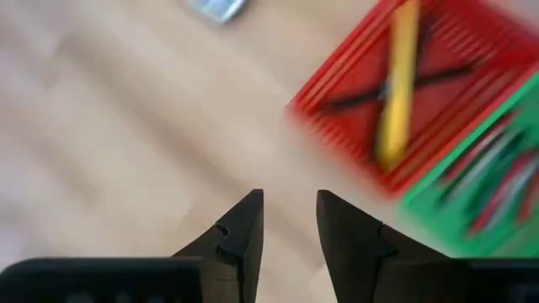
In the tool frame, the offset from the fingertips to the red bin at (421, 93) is 5.2 in right, 0.8 in up and 6.2 in forward.
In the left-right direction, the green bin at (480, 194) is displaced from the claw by 7.2 in right.
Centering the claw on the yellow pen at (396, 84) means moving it 3.9 in right and 1.2 in up.
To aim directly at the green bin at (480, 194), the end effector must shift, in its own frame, down.
